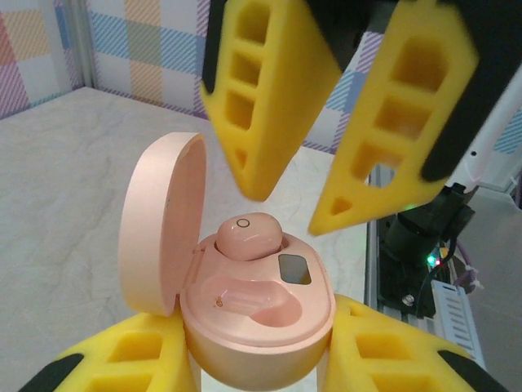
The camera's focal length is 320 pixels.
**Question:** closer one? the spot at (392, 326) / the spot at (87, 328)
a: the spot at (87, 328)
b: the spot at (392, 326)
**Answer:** b: the spot at (392, 326)

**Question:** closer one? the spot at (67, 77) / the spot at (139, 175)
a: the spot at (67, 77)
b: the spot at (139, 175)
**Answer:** b: the spot at (139, 175)

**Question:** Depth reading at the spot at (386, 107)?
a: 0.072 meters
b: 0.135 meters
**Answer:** a: 0.072 meters

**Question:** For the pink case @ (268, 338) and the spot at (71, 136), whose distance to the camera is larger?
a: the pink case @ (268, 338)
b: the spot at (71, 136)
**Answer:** b: the spot at (71, 136)

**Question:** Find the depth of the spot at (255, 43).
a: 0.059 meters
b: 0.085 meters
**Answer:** b: 0.085 meters

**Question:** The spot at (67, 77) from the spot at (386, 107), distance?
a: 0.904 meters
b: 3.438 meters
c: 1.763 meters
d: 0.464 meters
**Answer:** a: 0.904 meters

